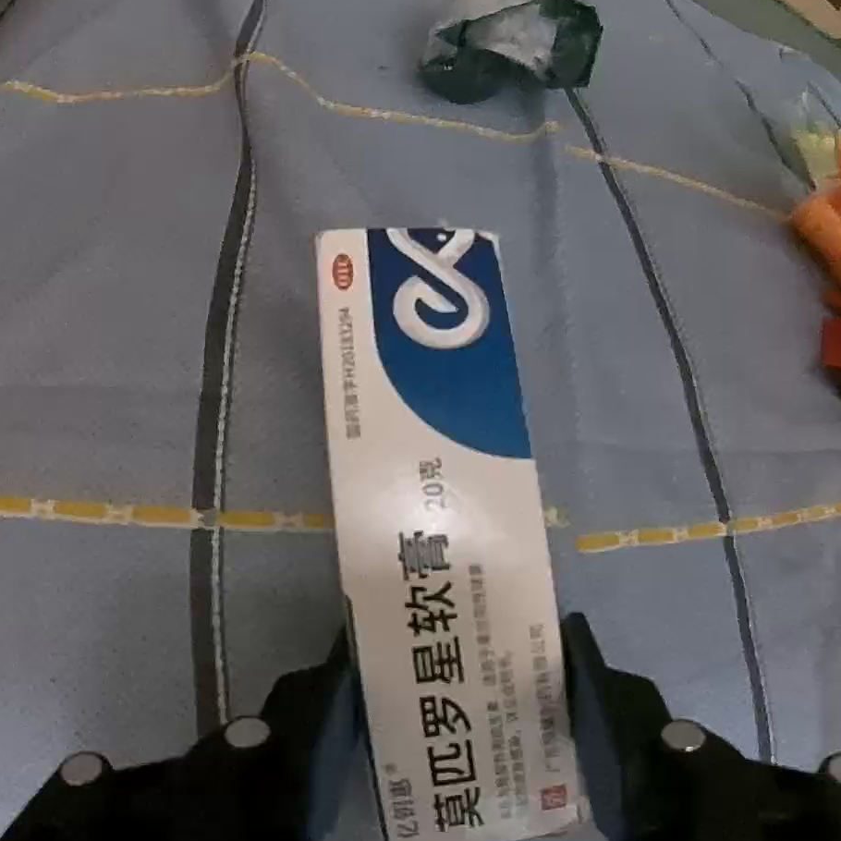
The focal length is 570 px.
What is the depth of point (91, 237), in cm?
12.7
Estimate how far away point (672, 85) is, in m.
0.254
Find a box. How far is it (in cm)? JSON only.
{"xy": [436, 522], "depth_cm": 10.6}
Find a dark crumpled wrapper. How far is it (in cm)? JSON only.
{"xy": [510, 37], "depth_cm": 16.3}
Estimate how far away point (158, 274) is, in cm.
13.2
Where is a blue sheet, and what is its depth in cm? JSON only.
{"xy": [25, 356], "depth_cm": 11.4}
